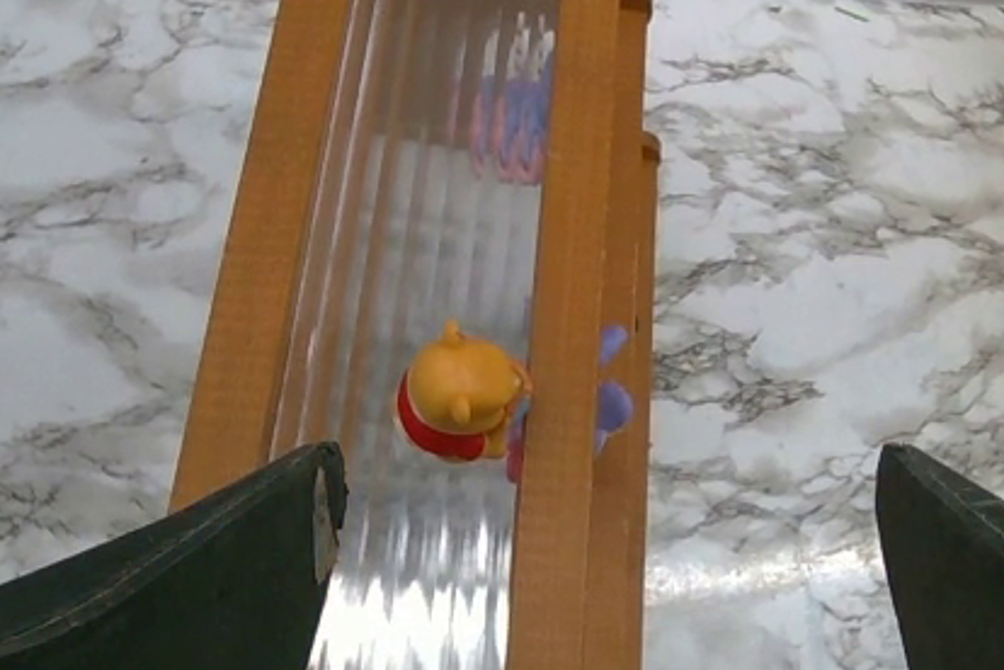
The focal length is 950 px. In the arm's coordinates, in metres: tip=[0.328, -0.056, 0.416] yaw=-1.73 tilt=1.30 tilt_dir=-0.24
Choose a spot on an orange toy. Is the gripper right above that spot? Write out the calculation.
Orange toy: pixel (464, 384)
Spot straight below the gripper: (516, 584)
Gap right in the picture: about -0.020 m
Gap up in the picture: about 0.036 m
Picture right, in the arm's axes = (cos(yaw), sin(yaw)) = (cos(-1.73), sin(-1.73)) = (-0.159, -0.987)
Picture up, in the arm's axes = (-sin(yaw), cos(yaw)) = (0.987, -0.159)
Move = gap right * picture right + gap up * picture up = -0.020 * (-0.159, -0.987) + 0.036 * (0.987, -0.159) = (0.039, 0.014) m
Goal = tip + move = (0.328, -0.056) + (0.039, 0.014) = (0.367, -0.042) m
Distance to move = sqrt(0.039^2 + 0.014^2) = 0.041 m
Lined up (within 0.02 m)? 0.041 >= 0.02, so no
